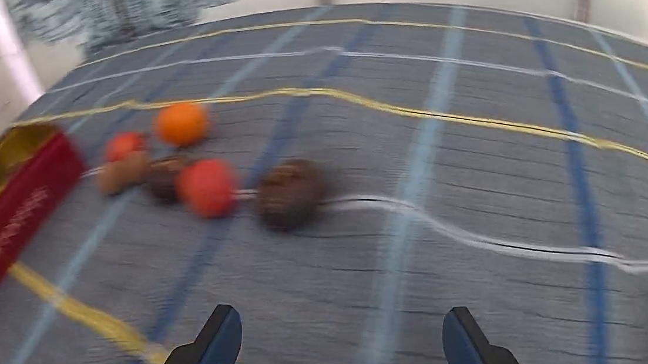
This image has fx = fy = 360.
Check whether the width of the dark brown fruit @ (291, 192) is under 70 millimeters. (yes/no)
yes
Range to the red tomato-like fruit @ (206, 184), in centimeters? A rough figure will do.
20
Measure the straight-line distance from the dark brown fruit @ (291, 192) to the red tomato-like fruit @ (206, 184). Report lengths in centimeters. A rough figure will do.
5
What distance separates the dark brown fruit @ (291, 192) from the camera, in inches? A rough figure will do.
7
